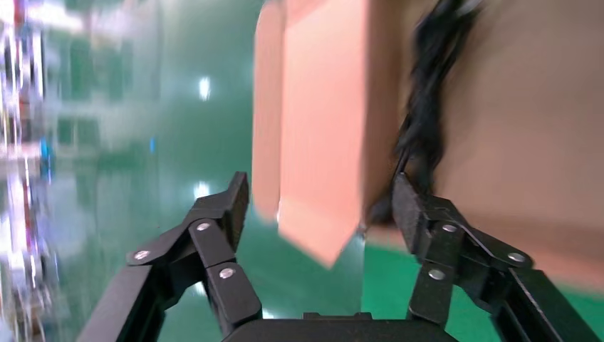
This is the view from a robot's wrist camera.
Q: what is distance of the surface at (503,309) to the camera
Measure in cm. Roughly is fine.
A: Around 10 cm
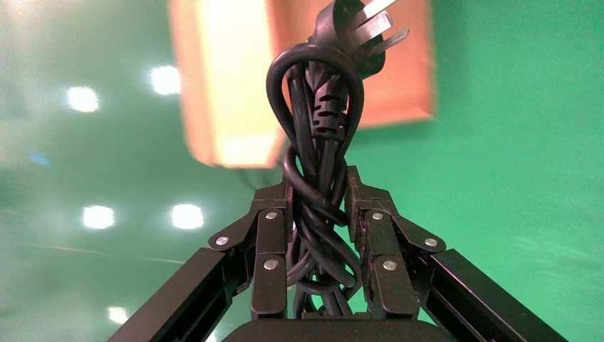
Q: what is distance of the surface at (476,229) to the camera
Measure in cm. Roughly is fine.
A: Around 40 cm
